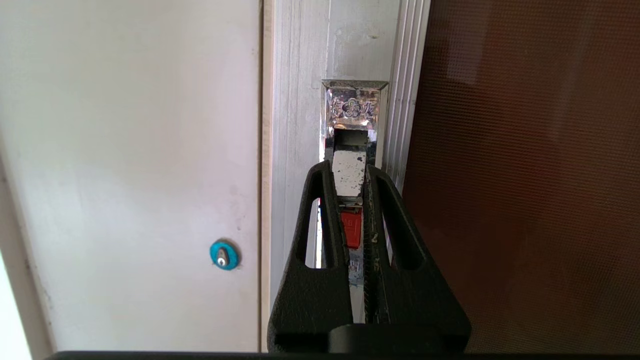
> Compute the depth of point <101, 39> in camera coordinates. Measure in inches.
The depth is 18.3 inches.
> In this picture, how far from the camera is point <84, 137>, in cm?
Somewhere near 52.2 centimetres.
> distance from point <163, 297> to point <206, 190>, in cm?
Straight line: 22.4 centimetres.
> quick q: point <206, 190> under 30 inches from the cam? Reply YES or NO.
YES
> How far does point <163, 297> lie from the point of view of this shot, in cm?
Estimated at 55.2 centimetres.
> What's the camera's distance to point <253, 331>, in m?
It's about 0.513 metres away.
